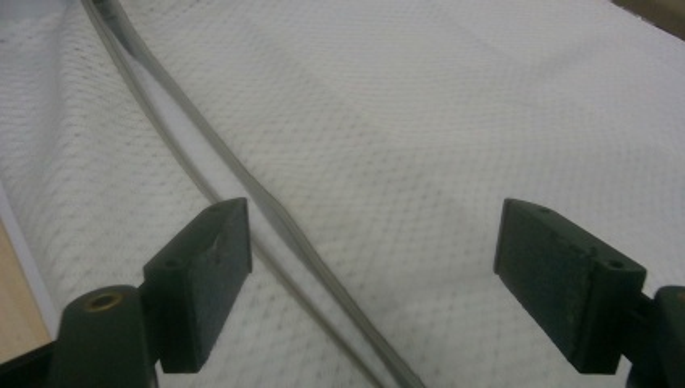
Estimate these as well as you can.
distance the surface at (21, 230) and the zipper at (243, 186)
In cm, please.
It's about 9.5 cm.
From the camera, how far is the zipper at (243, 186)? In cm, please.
The zipper at (243, 186) sits about 17.4 cm away.
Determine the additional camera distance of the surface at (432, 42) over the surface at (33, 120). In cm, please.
It's 9.7 cm farther away.
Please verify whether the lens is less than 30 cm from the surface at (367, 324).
Yes.
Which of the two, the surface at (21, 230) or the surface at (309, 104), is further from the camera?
The surface at (309, 104) lies farther out.
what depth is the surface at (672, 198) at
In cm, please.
Estimated at 22.1 cm.
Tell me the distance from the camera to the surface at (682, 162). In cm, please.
That's 24.0 cm.
